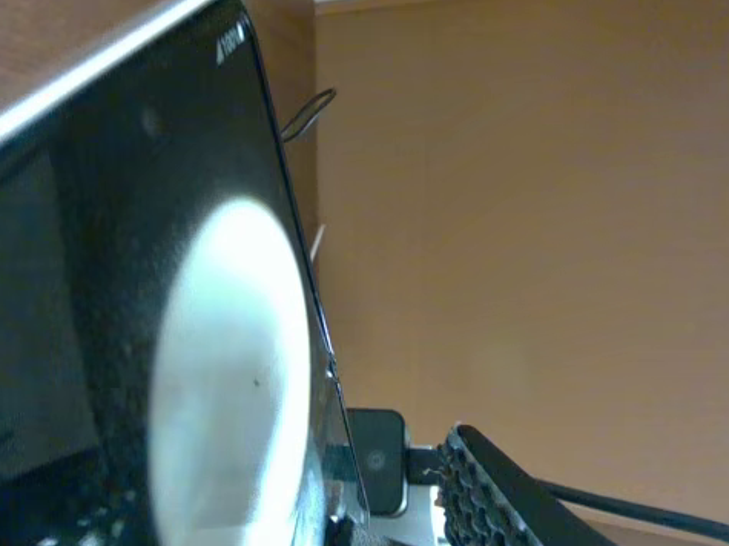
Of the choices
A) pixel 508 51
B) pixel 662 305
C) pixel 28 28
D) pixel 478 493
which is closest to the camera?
pixel 478 493

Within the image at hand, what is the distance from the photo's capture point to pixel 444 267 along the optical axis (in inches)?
28.98

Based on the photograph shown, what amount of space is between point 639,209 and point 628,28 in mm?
251

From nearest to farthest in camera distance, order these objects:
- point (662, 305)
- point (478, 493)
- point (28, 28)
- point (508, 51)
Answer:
point (478, 493) → point (28, 28) → point (662, 305) → point (508, 51)

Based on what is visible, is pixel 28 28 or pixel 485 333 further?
pixel 485 333

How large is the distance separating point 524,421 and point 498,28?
56.3 cm

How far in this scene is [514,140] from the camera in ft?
2.348

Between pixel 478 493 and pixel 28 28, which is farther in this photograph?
pixel 28 28

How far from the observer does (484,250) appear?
721mm

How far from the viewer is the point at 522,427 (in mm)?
701

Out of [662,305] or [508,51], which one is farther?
[508,51]

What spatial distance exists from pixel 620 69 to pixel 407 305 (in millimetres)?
438

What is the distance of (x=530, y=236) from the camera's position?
0.705 meters

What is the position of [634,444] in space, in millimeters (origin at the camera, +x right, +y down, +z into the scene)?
(355, 225, 665)

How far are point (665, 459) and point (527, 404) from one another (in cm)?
18.0

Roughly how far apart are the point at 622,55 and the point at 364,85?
36.3 centimetres

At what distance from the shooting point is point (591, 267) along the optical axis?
683 mm

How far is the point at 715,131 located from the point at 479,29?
343mm

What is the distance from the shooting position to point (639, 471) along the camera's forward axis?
66.3 centimetres

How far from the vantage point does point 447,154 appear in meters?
0.740

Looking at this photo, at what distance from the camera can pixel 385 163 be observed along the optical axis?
2.517 ft

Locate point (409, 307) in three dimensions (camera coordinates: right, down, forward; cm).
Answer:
(6.6, 5.2, 75.0)

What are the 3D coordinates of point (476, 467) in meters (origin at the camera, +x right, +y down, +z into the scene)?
(0.018, 0.031, 0.080)
